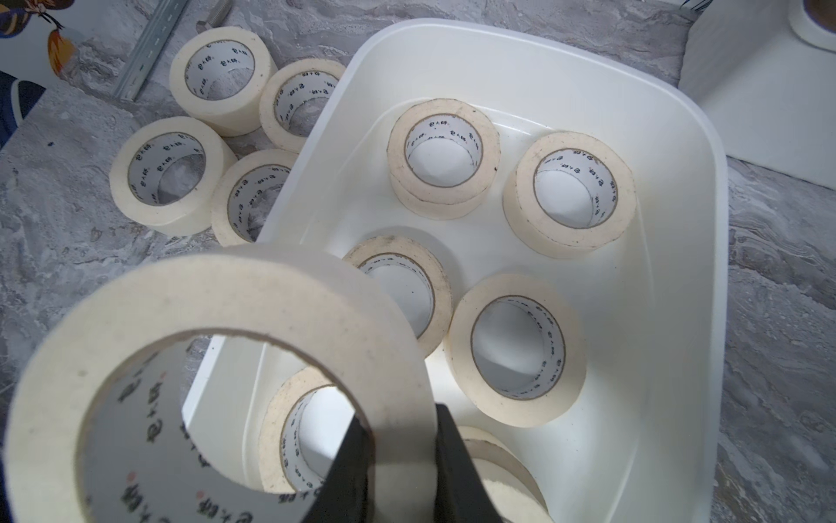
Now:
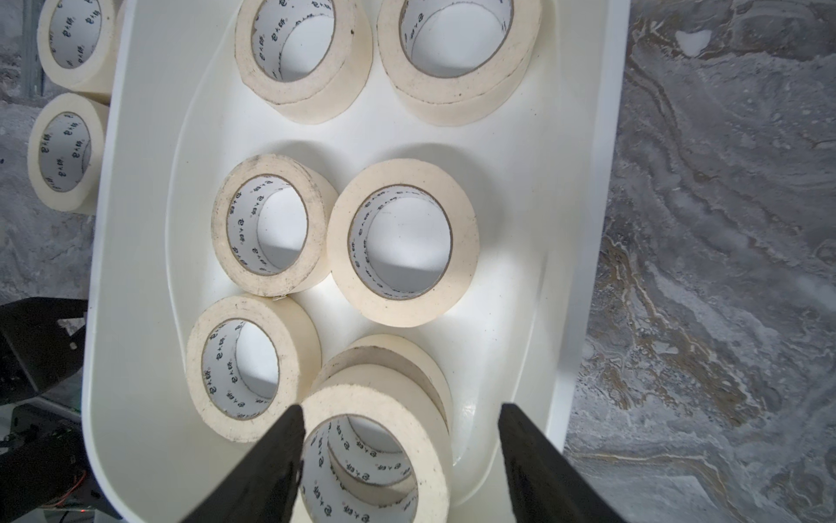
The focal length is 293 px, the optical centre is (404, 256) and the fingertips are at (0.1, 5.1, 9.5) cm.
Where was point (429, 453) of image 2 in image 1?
out of view
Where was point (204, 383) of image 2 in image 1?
[280, 453]
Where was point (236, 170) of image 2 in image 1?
[368, 242]
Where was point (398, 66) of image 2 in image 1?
[531, 206]
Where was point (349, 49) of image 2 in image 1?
[491, 180]
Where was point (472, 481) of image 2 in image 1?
out of view
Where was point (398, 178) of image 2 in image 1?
[523, 291]
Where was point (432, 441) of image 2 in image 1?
out of view
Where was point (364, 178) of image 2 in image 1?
[493, 283]
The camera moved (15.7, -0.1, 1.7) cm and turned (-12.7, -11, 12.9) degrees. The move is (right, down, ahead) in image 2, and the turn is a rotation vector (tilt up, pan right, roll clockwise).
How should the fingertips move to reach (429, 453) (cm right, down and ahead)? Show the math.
Match in image 1: out of view, so can't triangulate
Depth: about 17.5 cm
Right of the camera: about 1.5 cm
Down from the camera: about 11.0 cm
Offset = (right, down, depth) - fingertips = (1.5, 11.0, 17.5) - (0.1, 5.1, 9.5) = (1.4, 5.9, 8.0) cm
Between the fingers? no
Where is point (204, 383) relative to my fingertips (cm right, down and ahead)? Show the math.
Match in image 1: (280, 453)
Lens distortion: small
Corrected for the turn = (280, 453) rotated by (12.7, 11, -12.9) degrees = (384, 377)
Parallax in x = 384 - 204 = 180 px
Pixels from centre = 384 - 404 = -20 px
Depth = (focal length * move right - pixels from centre * move ahead) / parallax = (293 * 15.7 - (-20) * 1.7) / 180 = (4600.1 - (-34)) / 180 = 4634.1 / 180 = 25.7 cm
Right of the camera: about -17.5 cm
Down from the camera: about 10.4 cm
Offset = (right, down, depth) - fingertips = (-17.5, 10.4, 25.7) - (0.1, 5.1, 9.5) = (-17.6, 5.3, 16.2) cm
Between the fingers? no
